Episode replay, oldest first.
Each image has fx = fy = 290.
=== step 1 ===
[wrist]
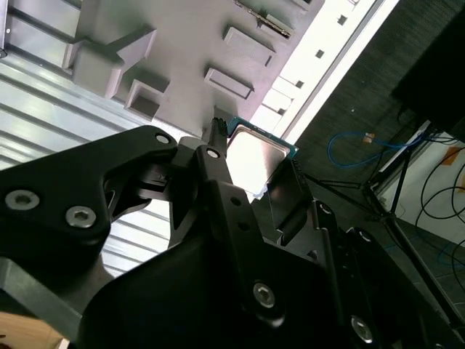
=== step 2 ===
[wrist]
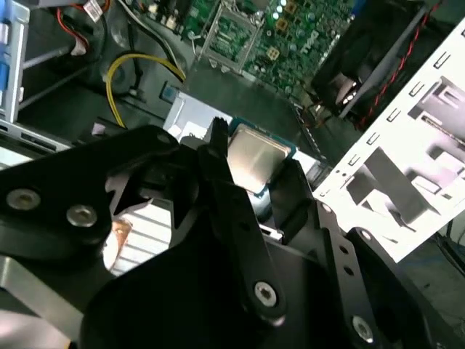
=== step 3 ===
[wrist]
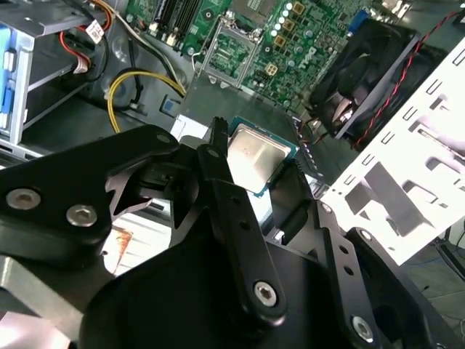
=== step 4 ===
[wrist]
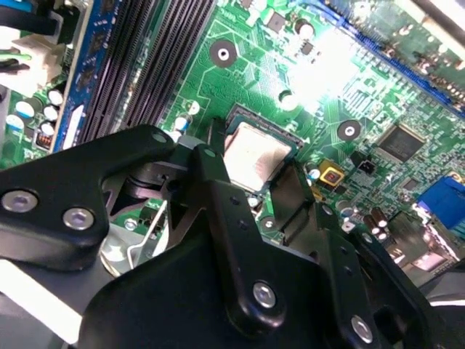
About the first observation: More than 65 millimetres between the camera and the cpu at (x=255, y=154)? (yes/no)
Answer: Yes.
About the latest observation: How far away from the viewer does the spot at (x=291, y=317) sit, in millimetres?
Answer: 69 millimetres.
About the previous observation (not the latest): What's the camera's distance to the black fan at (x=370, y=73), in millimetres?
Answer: 234 millimetres.
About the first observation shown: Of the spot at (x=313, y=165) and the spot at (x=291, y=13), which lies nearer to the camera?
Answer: The spot at (x=291, y=13).
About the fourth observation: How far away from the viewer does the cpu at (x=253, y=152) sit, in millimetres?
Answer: 148 millimetres.
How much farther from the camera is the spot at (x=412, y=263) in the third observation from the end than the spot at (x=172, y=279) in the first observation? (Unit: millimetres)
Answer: 1808 millimetres.
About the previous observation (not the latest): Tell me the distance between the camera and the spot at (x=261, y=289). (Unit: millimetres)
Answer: 65 millimetres.
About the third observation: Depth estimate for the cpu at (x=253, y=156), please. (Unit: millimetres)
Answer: 147 millimetres.
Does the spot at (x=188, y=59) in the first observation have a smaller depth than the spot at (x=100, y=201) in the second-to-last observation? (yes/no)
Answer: No.
